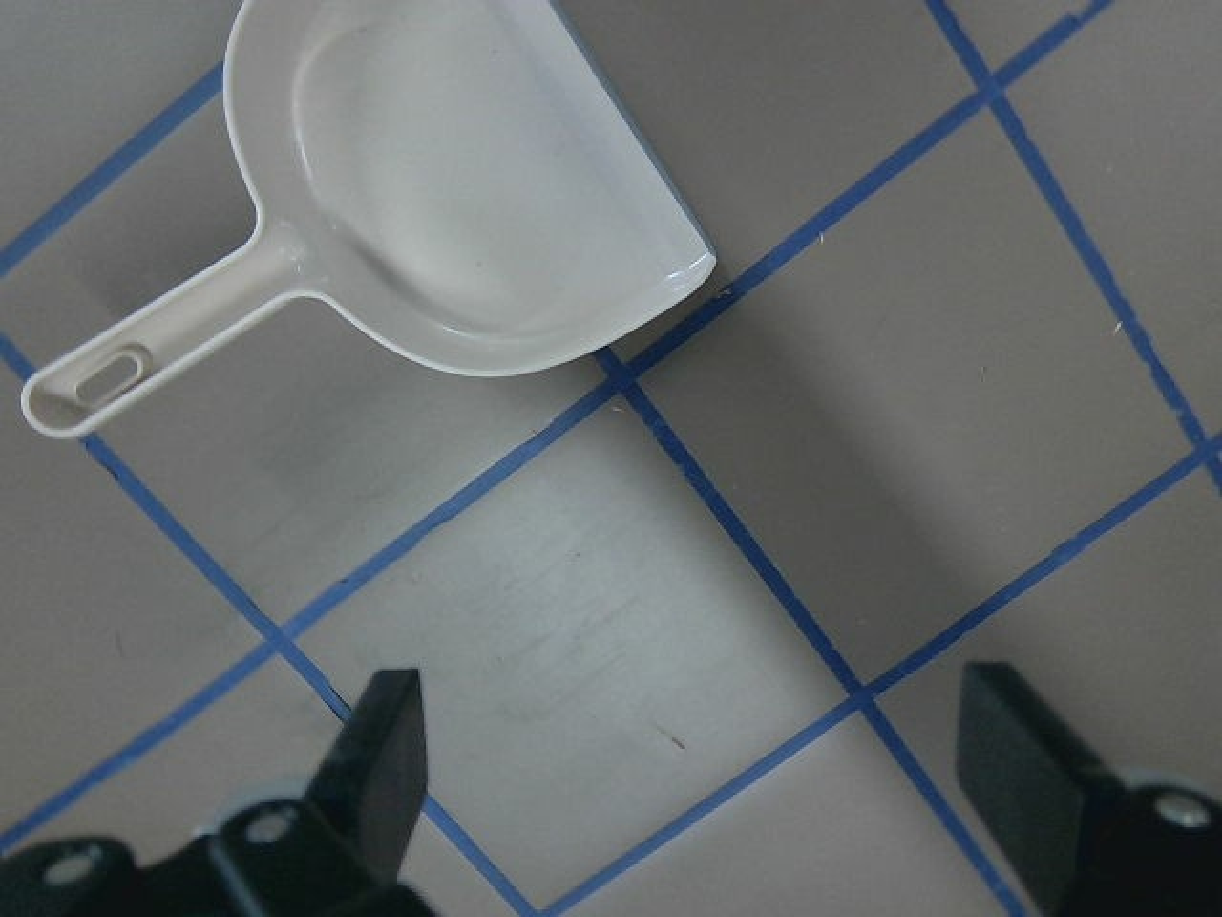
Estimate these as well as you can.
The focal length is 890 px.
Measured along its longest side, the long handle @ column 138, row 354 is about 14.4 centimeters.
